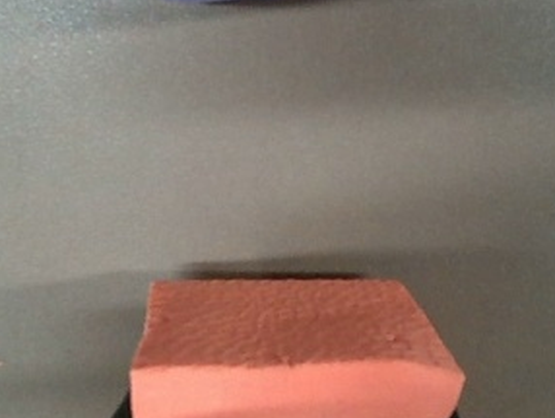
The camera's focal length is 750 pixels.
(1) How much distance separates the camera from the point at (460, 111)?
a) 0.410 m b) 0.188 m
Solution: b) 0.188 m
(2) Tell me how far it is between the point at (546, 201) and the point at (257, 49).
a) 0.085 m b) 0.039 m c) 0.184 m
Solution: a) 0.085 m
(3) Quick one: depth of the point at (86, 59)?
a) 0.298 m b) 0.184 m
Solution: b) 0.184 m
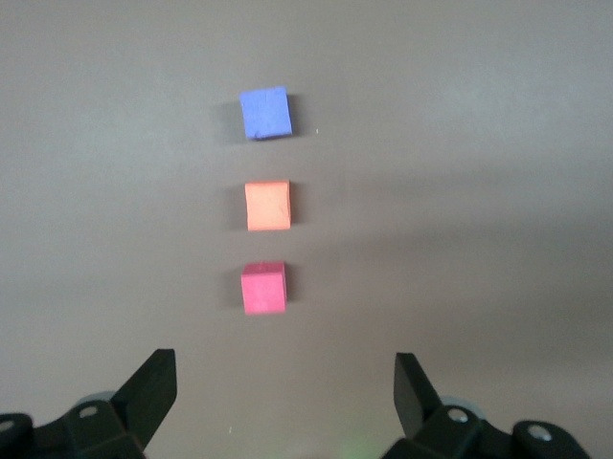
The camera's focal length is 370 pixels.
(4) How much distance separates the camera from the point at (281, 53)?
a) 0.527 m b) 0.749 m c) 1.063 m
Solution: a) 0.527 m
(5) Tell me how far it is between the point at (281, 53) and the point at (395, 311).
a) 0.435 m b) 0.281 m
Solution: a) 0.435 m
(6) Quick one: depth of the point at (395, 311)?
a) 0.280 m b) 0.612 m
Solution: b) 0.612 m
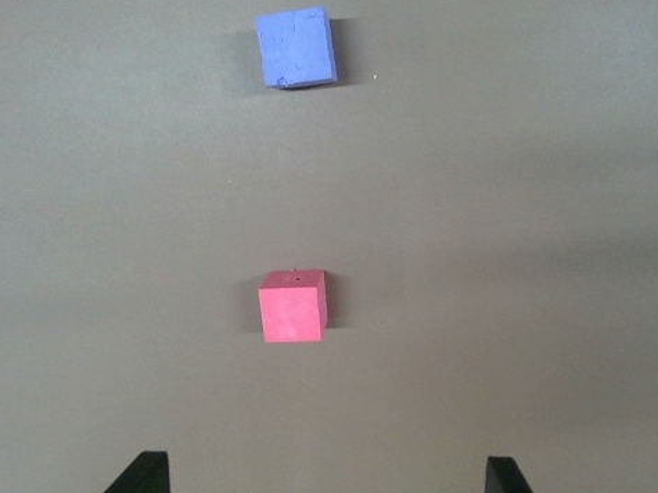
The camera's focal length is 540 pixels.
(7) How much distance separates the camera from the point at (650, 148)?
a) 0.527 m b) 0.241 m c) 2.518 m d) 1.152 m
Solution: a) 0.527 m
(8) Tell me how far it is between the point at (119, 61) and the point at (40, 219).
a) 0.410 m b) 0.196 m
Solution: b) 0.196 m
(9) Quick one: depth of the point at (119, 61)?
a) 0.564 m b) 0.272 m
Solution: a) 0.564 m
